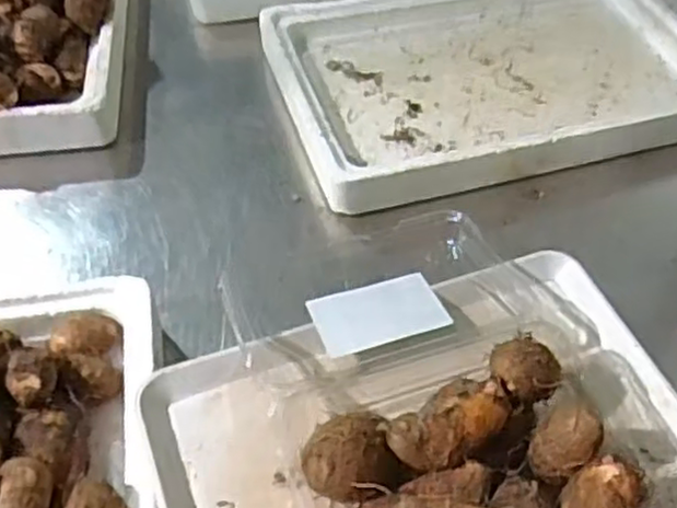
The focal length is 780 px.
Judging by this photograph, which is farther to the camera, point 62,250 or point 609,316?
point 62,250

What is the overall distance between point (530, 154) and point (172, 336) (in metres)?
0.372

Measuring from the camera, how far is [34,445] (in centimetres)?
51.4

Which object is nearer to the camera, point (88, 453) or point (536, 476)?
point (536, 476)

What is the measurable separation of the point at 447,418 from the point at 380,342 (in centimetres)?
10.3

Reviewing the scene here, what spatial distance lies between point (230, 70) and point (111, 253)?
0.285 metres

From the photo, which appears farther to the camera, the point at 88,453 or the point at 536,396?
the point at 88,453

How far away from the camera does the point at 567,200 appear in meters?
0.753

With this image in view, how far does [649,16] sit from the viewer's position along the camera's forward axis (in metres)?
0.932

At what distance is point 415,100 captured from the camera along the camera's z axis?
2.753 feet

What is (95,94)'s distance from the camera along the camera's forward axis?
0.799 meters

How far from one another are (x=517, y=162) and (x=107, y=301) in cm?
39.0

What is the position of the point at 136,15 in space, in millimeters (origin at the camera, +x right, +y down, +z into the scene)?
(-244, -292, 1023)

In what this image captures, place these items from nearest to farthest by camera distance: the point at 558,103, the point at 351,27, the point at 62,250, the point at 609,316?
the point at 609,316
the point at 62,250
the point at 558,103
the point at 351,27

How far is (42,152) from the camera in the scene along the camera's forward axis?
80.1 cm

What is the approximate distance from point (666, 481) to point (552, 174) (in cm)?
40.1

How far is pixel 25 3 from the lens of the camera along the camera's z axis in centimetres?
86.2

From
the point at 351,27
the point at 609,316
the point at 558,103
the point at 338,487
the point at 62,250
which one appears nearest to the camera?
the point at 338,487

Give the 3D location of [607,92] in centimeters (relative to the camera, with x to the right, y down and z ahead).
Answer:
(29.9, -18.0, 84.5)

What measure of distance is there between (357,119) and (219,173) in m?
0.149

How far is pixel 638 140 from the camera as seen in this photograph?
76.5 centimetres

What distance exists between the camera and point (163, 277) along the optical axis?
70.1 cm

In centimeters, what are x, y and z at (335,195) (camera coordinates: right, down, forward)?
(-0.1, -5.4, 73.1)
